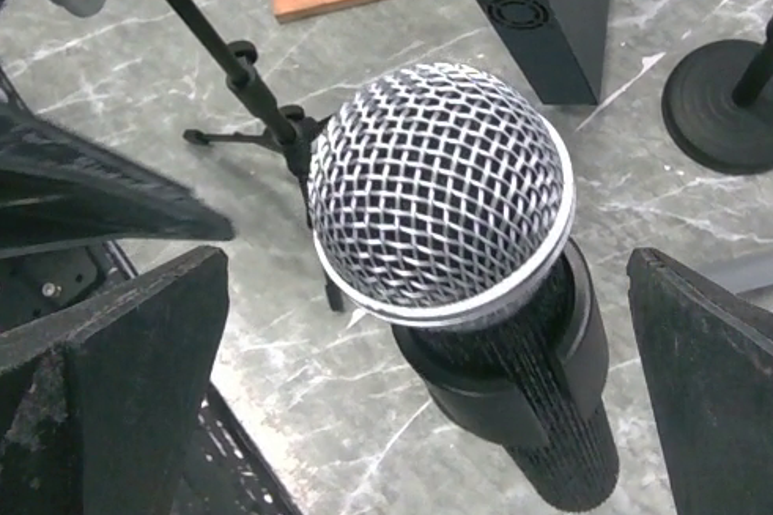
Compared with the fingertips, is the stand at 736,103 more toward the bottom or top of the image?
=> Top.
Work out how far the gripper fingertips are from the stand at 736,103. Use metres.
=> 0.428 metres.
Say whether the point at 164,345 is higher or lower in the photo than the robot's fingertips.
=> Lower.
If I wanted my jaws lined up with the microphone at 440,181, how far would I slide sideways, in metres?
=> 0.004 metres right.
